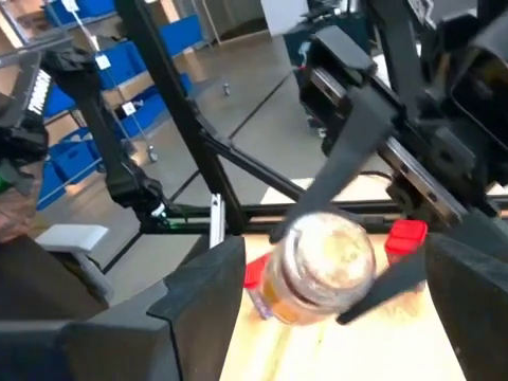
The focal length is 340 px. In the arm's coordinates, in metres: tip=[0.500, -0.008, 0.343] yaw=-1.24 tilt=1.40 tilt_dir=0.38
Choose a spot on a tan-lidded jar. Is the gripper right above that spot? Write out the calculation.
Tan-lidded jar: at (321, 268)
Where the gripper would land: (343, 283)
Gap right in the picture ≈ -0.007 m
Gap up in the picture ≈ 0.004 m
Picture right, in the arm's axes = (cos(yaw), sin(yaw)) = (cos(-1.24), sin(-1.24)) = (0.325, -0.946)
Picture up, in the arm's axes = (-sin(yaw), cos(yaw)) = (0.946, 0.325)
Move = gap right × picture right + gap up × picture up = -0.007 × (0.325, -0.946) + 0.004 × (0.946, 0.325) = (0.002, 0.008) m
Target = tip + move = (0.500, -0.008) + (0.002, 0.008) = (0.502, 0.000) m
Length of the move = √(0.002² + 0.008²) = 0.008 m
Lined up (within 0.02 m)? 0.008 < 0.02, so yes
